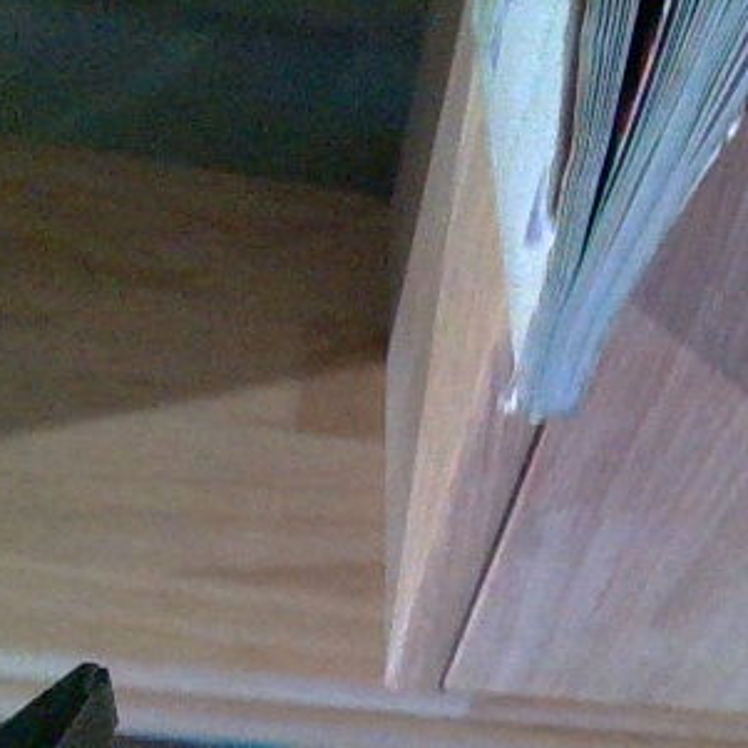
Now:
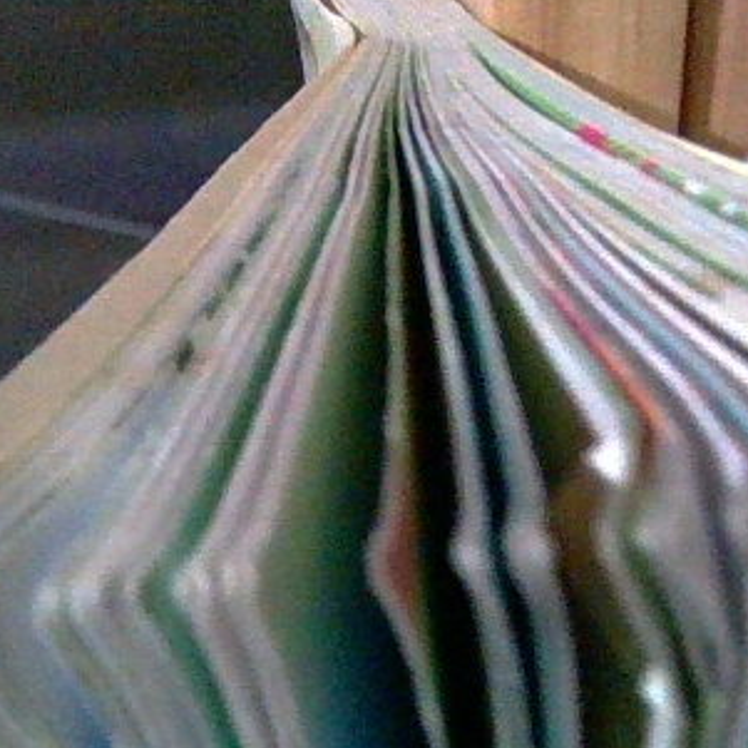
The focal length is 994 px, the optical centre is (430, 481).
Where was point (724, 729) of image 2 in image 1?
moved
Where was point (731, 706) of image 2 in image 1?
moved
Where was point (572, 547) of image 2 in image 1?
out of view
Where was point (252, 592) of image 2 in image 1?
out of view
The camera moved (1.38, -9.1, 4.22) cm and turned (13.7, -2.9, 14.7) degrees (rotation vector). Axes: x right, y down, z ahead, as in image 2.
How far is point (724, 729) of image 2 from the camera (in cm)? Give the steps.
In image 1: it moved, so can't triangulate
Depth by eye ≈ 6.0 cm
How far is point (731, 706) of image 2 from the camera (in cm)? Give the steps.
In image 1: it moved, so can't triangulate
Depth by eye ≈ 5.9 cm
